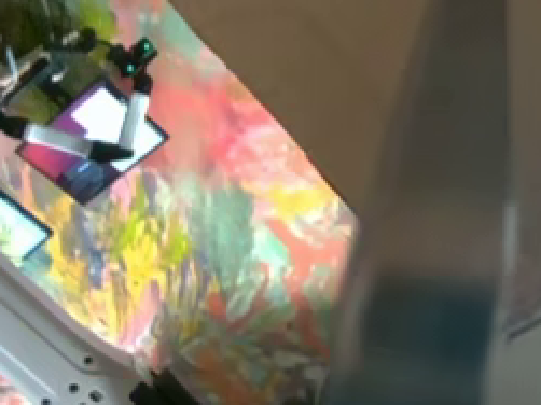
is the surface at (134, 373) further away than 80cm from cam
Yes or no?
No.
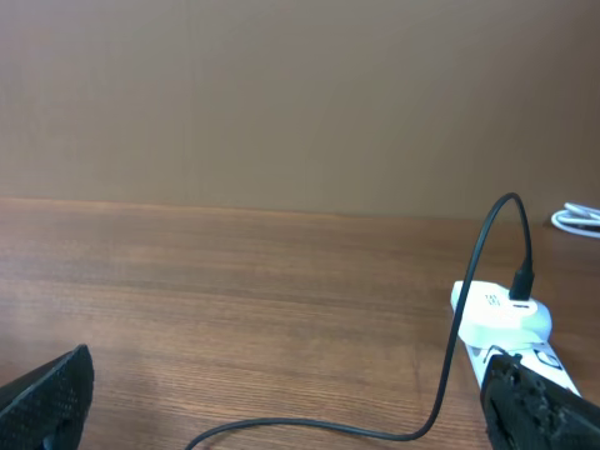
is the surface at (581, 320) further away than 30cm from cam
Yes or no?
Yes.
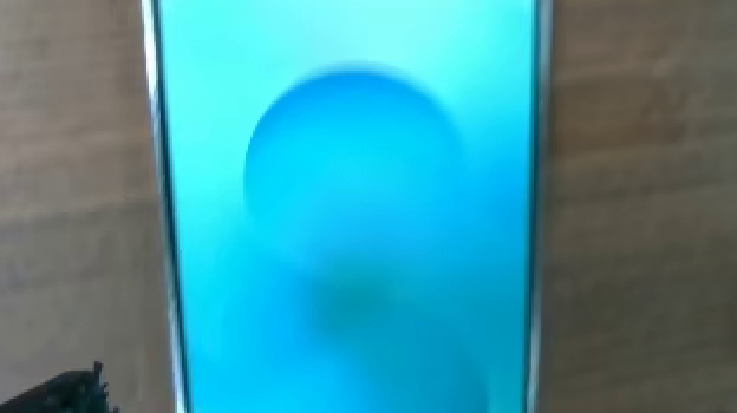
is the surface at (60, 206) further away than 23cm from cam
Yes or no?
No.
